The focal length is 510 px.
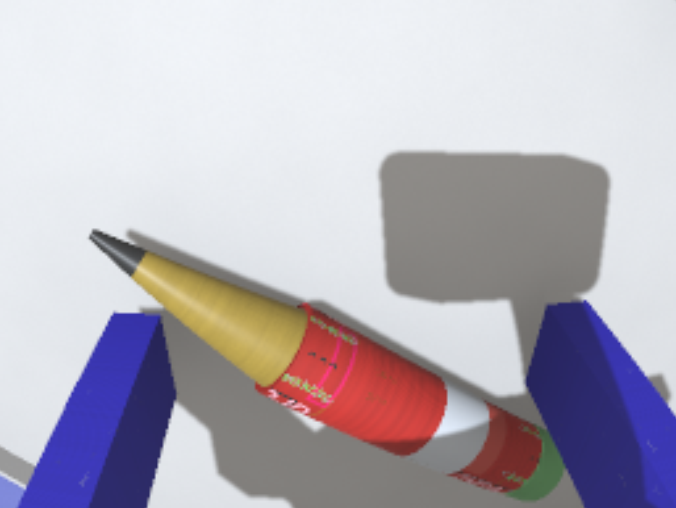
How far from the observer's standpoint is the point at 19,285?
0.095 m

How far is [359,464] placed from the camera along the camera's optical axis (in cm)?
12.4

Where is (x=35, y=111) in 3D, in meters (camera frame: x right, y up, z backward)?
(-0.055, 0.024, -0.079)

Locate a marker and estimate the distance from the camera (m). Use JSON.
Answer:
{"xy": [351, 380], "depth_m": 0.088}

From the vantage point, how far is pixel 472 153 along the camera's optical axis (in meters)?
0.088

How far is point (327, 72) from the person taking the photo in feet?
0.261

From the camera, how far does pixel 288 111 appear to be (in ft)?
0.270

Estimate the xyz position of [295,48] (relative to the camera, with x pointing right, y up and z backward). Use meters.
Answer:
(-0.007, 0.033, -0.077)

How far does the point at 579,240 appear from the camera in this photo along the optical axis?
0.320 ft

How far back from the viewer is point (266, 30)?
0.249ft

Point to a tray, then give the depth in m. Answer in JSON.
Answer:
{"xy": [269, 109], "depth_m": 0.082}

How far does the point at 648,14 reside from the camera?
7.7 centimetres
